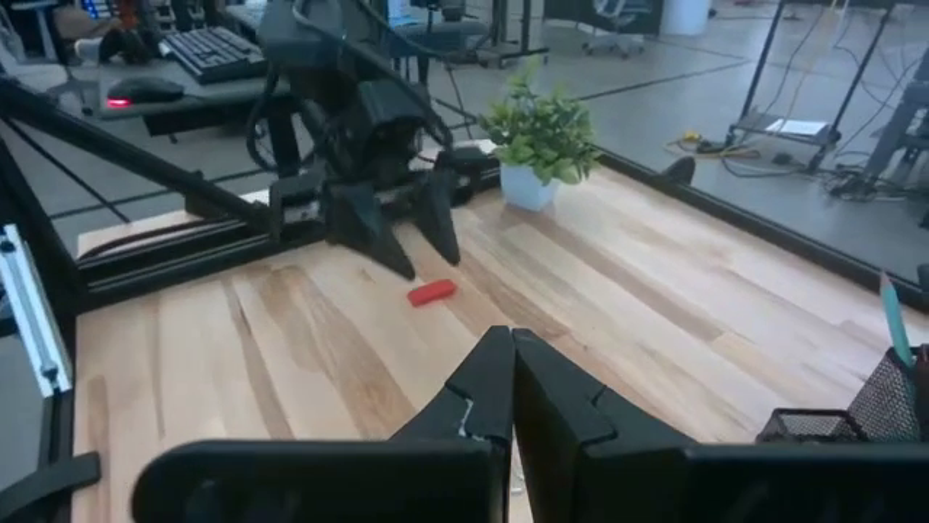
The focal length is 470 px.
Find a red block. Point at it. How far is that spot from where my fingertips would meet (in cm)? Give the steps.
Where the fingertips would meet: at (511, 344), depth: about 10.9 cm
Red block: at (433, 292), depth: about 49.8 cm
Ahead = object depth - fingertip depth = 49.8 - 10.9 = 38.9 cm
Right of the fingertips: about -4.5 cm
Down from the fingertips: about 1.1 cm
Total distance = sqrt(ahead^2 + right^2 + down^2) = sqrt(38.9^2 + (-4.5)^2 + 1.1^2) = 39.2 cm
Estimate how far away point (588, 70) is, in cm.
463.0
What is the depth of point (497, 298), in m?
0.50
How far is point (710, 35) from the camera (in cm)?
539.6
